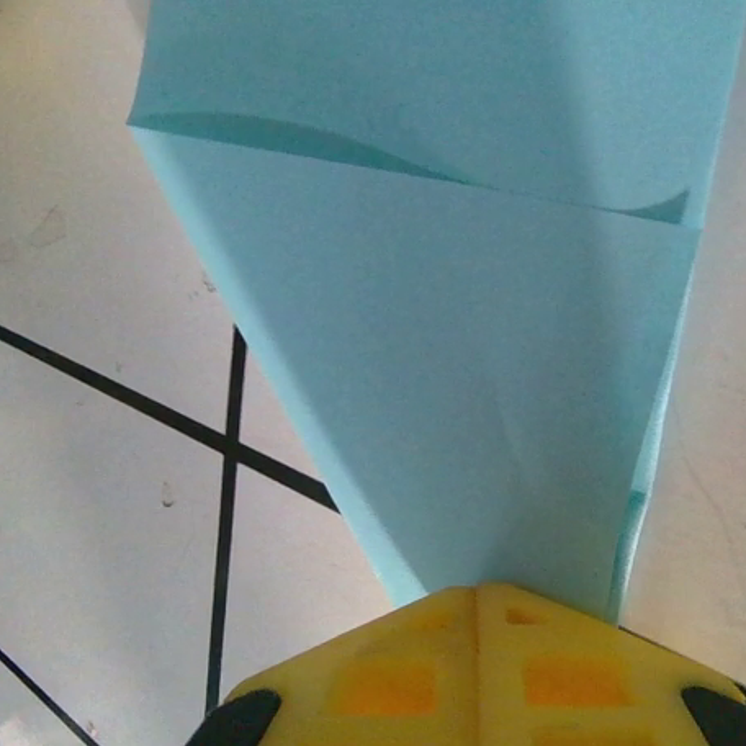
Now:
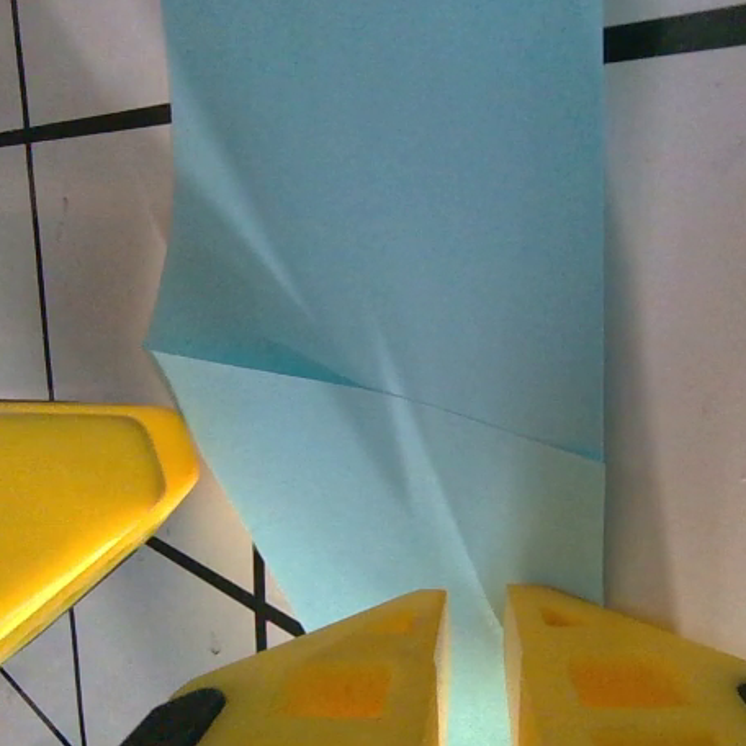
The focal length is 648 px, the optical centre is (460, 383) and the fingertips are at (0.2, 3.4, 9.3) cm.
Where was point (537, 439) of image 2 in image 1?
[622, 211]
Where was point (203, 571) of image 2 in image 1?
[152, 407]
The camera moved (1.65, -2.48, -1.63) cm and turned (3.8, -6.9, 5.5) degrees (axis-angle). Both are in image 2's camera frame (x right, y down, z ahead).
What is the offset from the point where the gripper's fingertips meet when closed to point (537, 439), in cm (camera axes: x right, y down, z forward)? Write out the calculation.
Same point in image 1: (622, 211)
Lens distortion: small
Corrected for the turn = (622, 211) rotated by (-3.8, 6.9, -5.5) degrees = (689, 232)
Disparity in y = 232 - 439 = -207 px
Pixels from centre = 232 - 383 = -151 px
Depth = (focal length · move down - pixels from centre · move ahead) / disparity = (648 · (-2.48) - (-151) · (-1.63)) / (-207) = (-1607.04 - 246.13) / (-207) = -1853.17 / (-207) = 9.0 cm
Right of the camera = (x - centre x) · depth / focal length = (537 - 460) · 9.0 / 648 = 1.1 cm
Down from the camera = (y - centre y) · depth / focal length = (439 - 383) · 9.0 / 648 = 0.8 cm
Offset = (right, down, depth) - fingertips = (1.1, 0.8, 9.0) - (0.2, 3.4, 9.3) = (0.9, -2.6, -0.3) cm
Is that point where the fingertips would close? no
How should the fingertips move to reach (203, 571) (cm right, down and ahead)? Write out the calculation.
Same point in image 1: (152, 407)
Lens distortion: small
Corrected for the turn = (152, 407) rotated by (-3.8, 6.9, -5.5) degrees = (247, 473)
Disparity in y = 473 - 571 = -98 px
Pixels from centre = 473 - 383 = 90 px
Depth = (focal length · move down - pixels from centre · move ahead) / disparity = (648 · (-2.48) - 90 · (-1.63)) / (-98) = (-1607.04 - (-146.7)) / (-98) = -1460.34 / (-98) = 14.9 cm
Right of the camera = (x - centre x) · depth / focal length = (203 - 460) · 14.9 / 648 = -5.9 cm
Down from the camera = (y - centre y) · depth / focal length = (571 - 383) · 14.9 / 648 = 4.3 cm
Offset = (right, down, depth) - fingertips = (-5.9, 4.3, 14.9) - (0.2, 3.4, 9.3) = (-6.1, 0.9, 5.6) cm
Is that point where the fingertips would close? no
